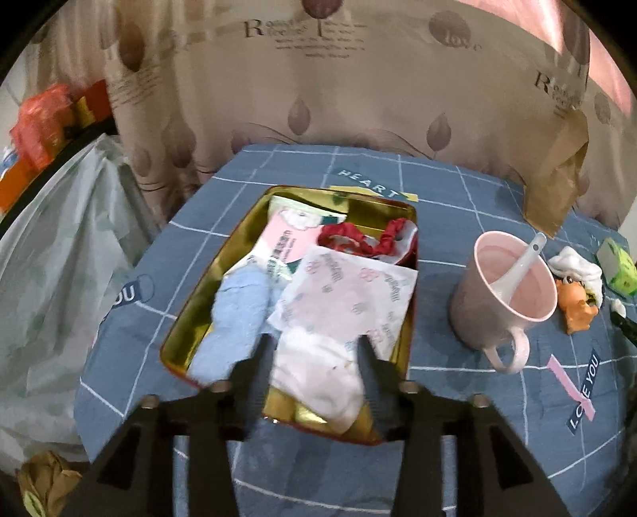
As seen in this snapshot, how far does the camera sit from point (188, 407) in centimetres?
6.5

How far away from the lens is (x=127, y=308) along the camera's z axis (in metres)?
0.23

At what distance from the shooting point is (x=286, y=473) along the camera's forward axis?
13.7 cm

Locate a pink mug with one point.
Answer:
(506, 298)

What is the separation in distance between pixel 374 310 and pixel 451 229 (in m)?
0.20

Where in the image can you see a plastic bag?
[47, 278]

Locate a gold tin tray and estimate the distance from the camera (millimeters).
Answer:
(186, 313), 179 millimeters

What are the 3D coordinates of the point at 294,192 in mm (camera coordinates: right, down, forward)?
(-24, -99, 283)

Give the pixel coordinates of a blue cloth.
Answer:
(235, 318)

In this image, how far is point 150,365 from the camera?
0.19m

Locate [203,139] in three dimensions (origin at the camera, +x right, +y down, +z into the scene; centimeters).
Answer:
(-24.3, -29.6, 43.7)

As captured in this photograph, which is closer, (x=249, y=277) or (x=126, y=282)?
(x=249, y=277)

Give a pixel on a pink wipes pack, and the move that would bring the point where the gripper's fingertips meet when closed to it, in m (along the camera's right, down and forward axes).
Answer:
[285,247], offset (-0.027, -0.060, 0.099)

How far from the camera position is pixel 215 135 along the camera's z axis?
453 millimetres

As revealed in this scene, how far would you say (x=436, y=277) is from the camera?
244mm

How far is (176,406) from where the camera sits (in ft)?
0.21

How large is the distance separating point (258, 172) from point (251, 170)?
17 mm

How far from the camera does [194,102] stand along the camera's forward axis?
1.177ft

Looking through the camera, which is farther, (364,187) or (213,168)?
(213,168)

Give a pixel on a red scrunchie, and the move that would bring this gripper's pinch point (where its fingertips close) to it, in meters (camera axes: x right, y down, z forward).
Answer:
(358,238), offset (0.040, -0.067, 0.086)

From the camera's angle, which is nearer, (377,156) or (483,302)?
(483,302)

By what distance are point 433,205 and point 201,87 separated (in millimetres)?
485

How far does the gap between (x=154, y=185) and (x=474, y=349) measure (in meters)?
0.69
